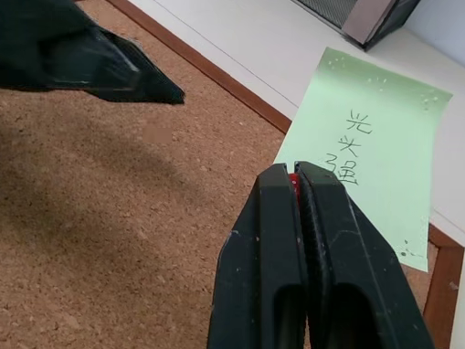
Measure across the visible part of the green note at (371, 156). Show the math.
Actual span ~ 5.5 cm
Edges: (291, 125), (430, 180)
Span in the image = sqrt((430 - 291)**2 + (180 - 125)**2) = 149 px
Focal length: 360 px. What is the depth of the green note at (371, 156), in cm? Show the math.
Distance from the camera = focal length * actual span / span in the image = 360 * 5.5 / 149 = 13.3 cm
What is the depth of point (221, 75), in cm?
30.6
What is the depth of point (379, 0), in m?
0.444
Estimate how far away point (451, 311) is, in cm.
22.0
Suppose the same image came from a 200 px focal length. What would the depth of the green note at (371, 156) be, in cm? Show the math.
Distance from the camera = focal length * actual span / span in the image = 200 * 5.5 / 149 = 7.4 cm
